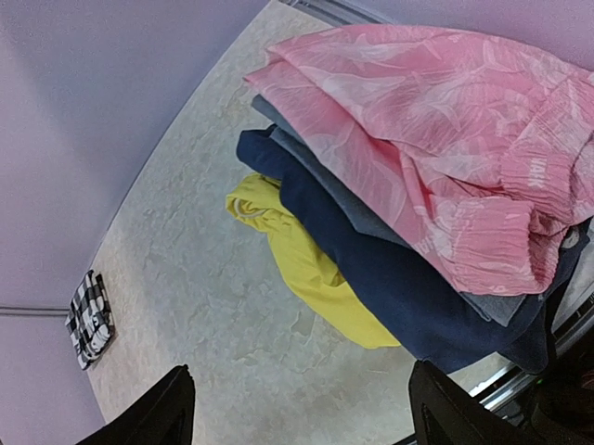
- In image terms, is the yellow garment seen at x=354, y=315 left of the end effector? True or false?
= false
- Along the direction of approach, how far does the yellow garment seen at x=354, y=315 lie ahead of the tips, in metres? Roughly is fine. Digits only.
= 0.15
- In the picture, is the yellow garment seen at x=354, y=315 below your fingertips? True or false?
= false
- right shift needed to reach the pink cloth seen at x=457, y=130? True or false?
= true
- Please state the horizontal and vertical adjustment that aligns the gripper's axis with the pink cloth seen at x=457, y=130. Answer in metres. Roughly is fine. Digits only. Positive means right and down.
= 0.10, -0.07
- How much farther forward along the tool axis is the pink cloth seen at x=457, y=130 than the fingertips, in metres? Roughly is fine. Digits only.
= 0.12
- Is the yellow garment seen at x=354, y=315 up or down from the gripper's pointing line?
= down
